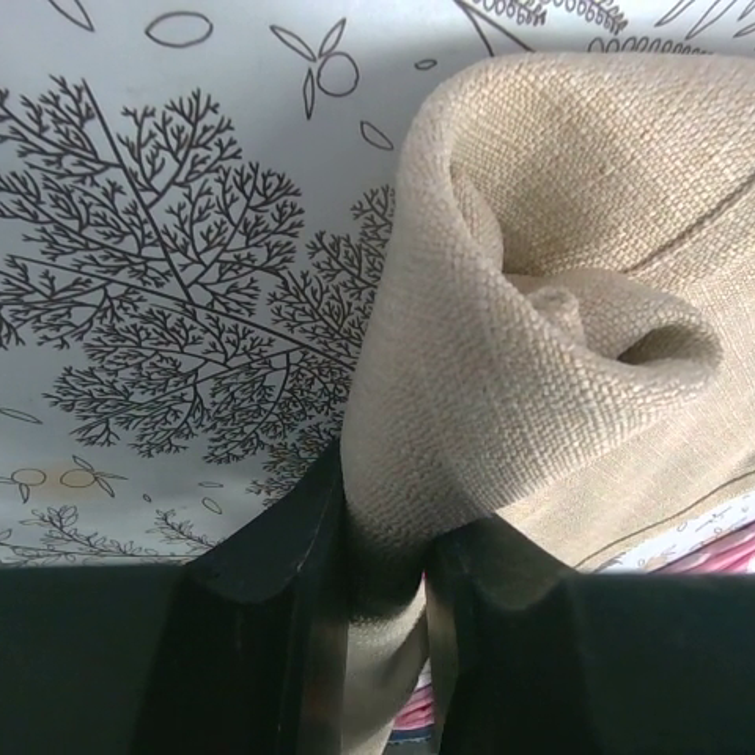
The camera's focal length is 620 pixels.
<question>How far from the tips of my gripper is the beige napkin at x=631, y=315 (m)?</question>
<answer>That's about 0.067 m.</answer>
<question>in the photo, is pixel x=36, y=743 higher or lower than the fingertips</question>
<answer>Pixel x=36, y=743 is lower in the photo.</answer>
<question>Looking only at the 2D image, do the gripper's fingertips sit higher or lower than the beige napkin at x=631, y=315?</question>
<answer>In the 2D image, the gripper's fingertips appear lower than the beige napkin at x=631, y=315.</answer>
